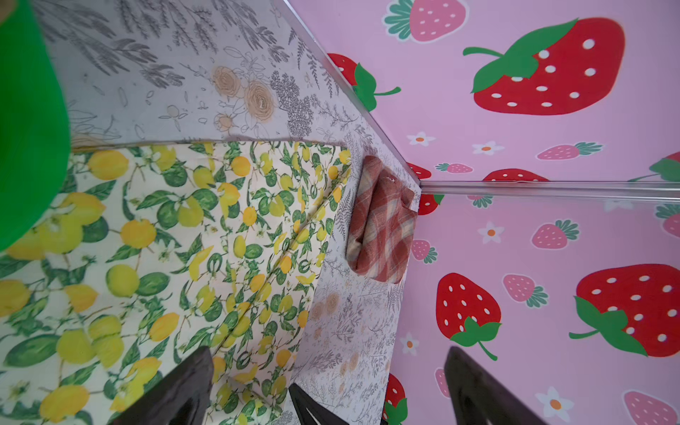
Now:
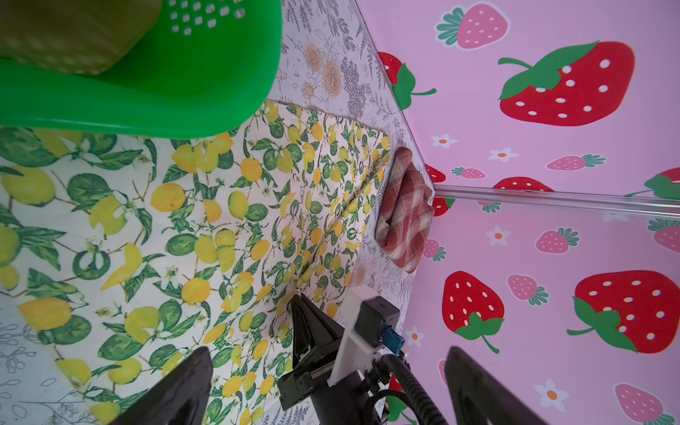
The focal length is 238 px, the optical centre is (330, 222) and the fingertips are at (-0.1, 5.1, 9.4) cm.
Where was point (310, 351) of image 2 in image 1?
out of view
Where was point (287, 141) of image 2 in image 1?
[193, 187]
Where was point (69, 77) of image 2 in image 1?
out of view
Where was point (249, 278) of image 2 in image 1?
[152, 363]
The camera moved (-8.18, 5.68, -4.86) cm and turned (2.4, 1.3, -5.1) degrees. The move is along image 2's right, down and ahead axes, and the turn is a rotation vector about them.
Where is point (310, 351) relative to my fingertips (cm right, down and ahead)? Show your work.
Match in image 1: out of view, so can't triangulate
Depth ≈ 24.8 cm
Right of the camera ≈ -2.1 cm
Down from the camera ≈ 12.5 cm
Offset = (right, down, depth) - fingertips = (-2.1, 12.5, 24.8) - (-0.1, 5.1, 9.4) = (-2.0, 7.4, 15.4) cm
Would closing now pinch that exact spot? no
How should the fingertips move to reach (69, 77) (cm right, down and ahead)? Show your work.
Match in image 1: out of view, so can't triangulate
Depth ≈ 8.7 cm
Right of the camera ≈ -9.6 cm
Down from the camera ≈ -5.0 cm
Offset = (right, down, depth) - fingertips = (-9.6, -5.0, 8.7) - (-0.1, 5.1, 9.4) = (-9.5, -10.1, -0.7) cm
Would closing now pinch that exact spot? no
